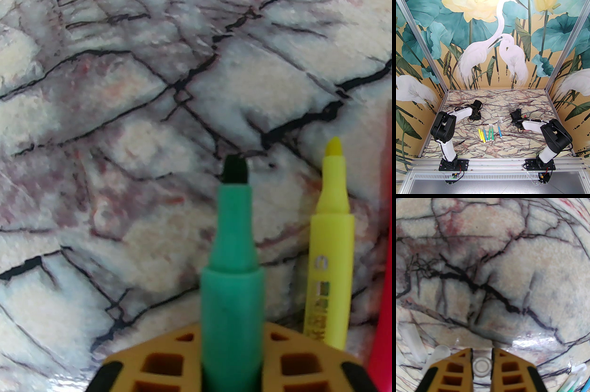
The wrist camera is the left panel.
Move the end effector until it points at the bare green pen at (232, 248) — how far in each direction, sideways and vertical?
Answer:
Left: 0.3 cm; up: 3.7 cm.
